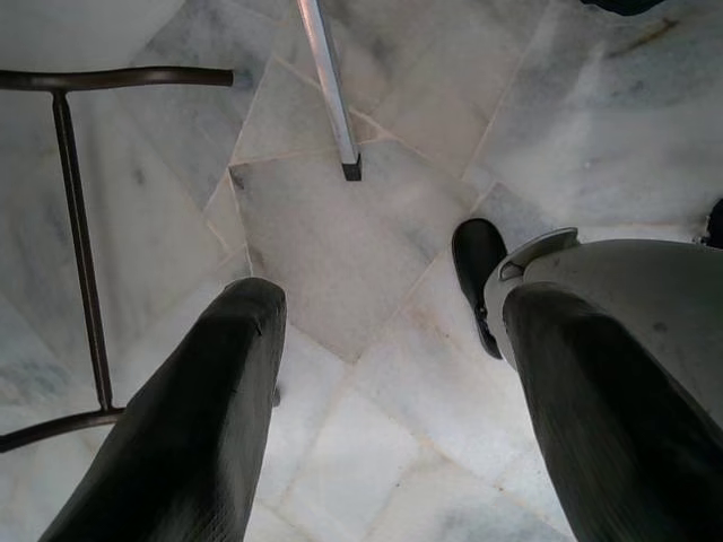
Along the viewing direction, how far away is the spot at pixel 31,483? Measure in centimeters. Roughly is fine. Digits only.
83
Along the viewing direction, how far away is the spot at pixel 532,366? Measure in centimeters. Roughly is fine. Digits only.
9
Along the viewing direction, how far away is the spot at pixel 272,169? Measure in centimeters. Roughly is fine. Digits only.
65
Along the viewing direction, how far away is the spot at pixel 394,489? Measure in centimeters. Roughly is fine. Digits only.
69
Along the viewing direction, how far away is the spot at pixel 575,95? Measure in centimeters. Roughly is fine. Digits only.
57
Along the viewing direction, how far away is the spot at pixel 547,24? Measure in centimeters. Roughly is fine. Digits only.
56
